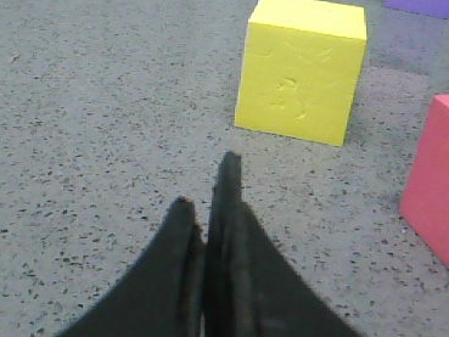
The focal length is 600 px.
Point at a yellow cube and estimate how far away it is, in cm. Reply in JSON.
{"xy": [306, 44], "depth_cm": 30.1}
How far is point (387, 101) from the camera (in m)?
0.382
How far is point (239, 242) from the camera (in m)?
0.099
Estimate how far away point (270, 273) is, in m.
0.090
